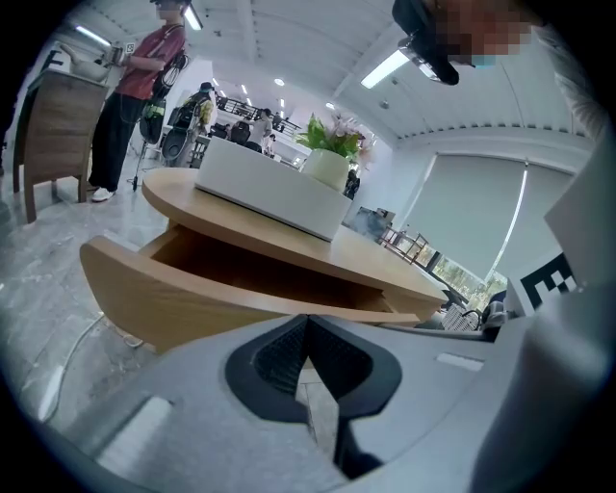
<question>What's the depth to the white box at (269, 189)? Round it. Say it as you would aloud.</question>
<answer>twenty-one centimetres</answer>
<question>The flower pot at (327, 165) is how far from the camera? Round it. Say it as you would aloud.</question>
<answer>twenty-seven centimetres</answer>
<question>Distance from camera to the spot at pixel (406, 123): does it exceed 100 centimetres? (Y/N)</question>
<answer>Y</answer>
